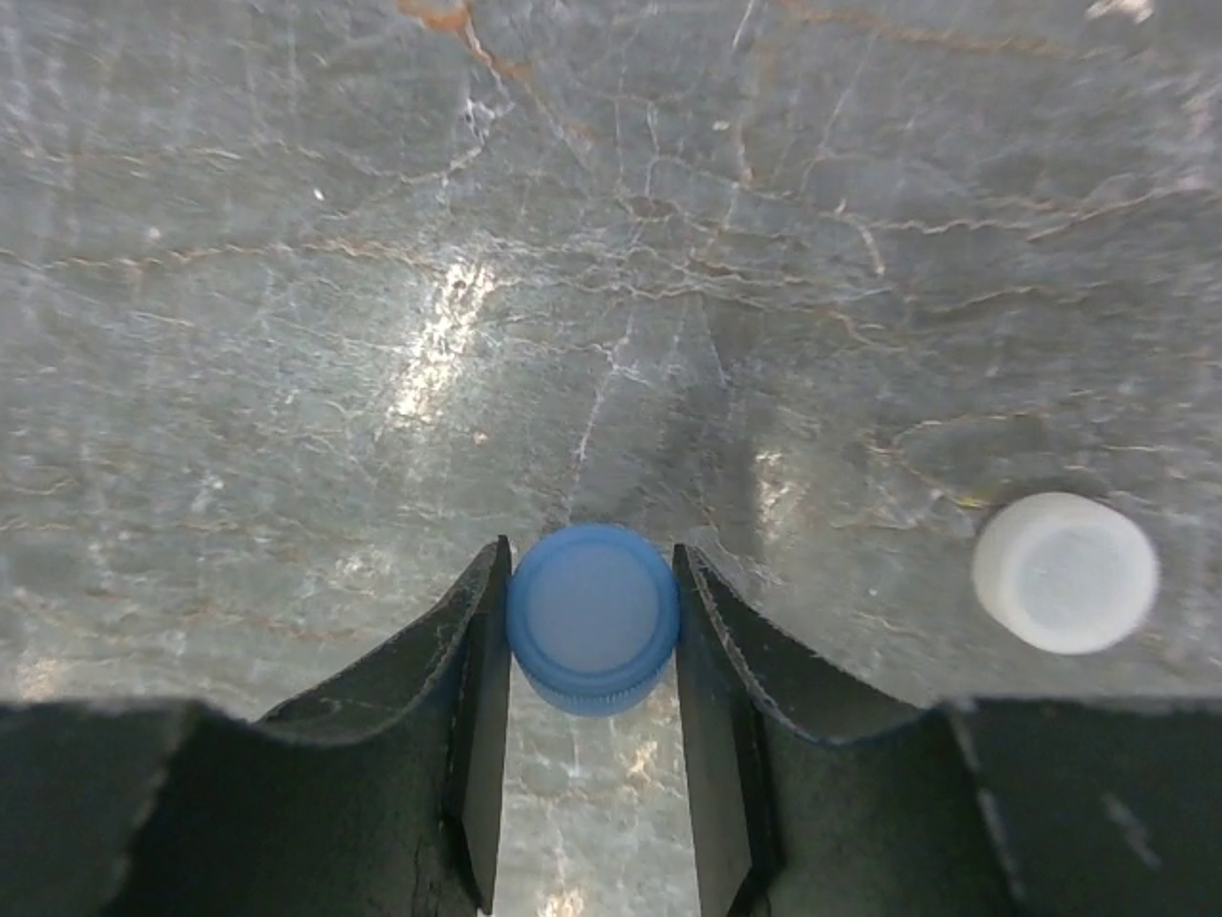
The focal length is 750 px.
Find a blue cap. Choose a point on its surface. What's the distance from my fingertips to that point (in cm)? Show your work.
Where the fingertips would meet: pixel (597, 564), depth ≈ 14.9 cm
Blue cap: pixel (592, 618), depth ≈ 12.9 cm
Ahead = object depth - fingertip depth = 12.9 - 14.9 = -2.0 cm
Right of the fingertips ≈ -0.1 cm
Down from the fingertips ≈ 0.7 cm
Straight-line distance = √(ahead² + right² + down²) = √((-2.0)² + (-0.1)² + 0.7²) = 2.1 cm
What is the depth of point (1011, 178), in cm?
14.9
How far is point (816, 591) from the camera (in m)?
0.166
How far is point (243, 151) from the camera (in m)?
0.161
